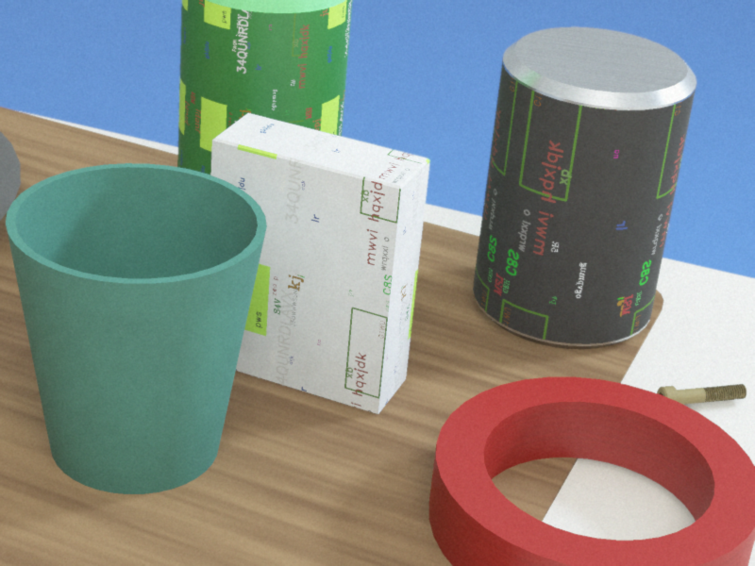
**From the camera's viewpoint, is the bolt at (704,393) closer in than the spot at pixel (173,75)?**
Yes.

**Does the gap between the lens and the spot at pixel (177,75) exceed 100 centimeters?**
Yes.

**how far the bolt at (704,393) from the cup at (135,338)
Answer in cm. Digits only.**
23.1

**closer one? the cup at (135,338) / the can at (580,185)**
cup

